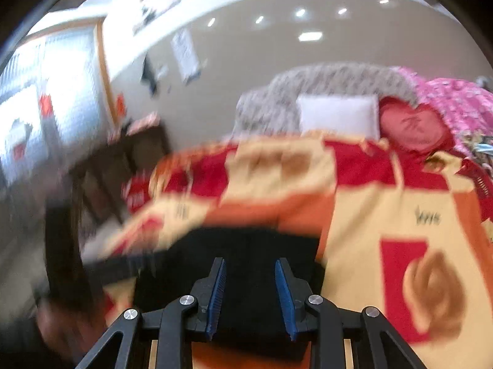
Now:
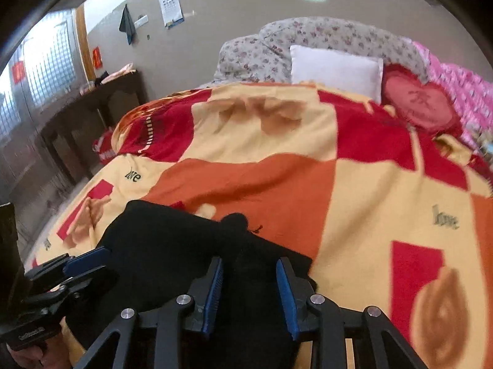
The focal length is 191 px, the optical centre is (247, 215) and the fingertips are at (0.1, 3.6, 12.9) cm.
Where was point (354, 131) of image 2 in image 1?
[347, 168]
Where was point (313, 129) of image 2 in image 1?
[318, 171]
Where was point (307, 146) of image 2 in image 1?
[314, 184]
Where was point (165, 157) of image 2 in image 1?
[207, 200]
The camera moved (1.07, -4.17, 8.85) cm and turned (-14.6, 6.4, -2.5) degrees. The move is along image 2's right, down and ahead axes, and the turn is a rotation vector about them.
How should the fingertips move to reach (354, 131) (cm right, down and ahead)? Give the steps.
In image 1: (347, 168)
Lens distortion: too large to triangulate
Estimated depth ≈ 21.1 cm
Right of the camera ≈ 14.5 cm
Down from the camera ≈ -11.4 cm
From the fingertips = (right, down, depth) - fingertips = (14.5, -11.4, 21.1) - (0.1, 3.6, 12.9) = (14.4, -15.0, 8.2) cm
Between the fingers? no
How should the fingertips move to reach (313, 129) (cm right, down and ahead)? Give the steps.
In image 1: (318, 171)
Lens distortion: too large to triangulate
Estimated depth ≈ 23.2 cm
Right of the camera ≈ 9.1 cm
Down from the camera ≈ -11.8 cm
From the fingertips = (right, down, depth) - fingertips = (9.1, -11.8, 23.2) - (0.1, 3.6, 12.9) = (9.0, -15.4, 10.3) cm
Between the fingers? no
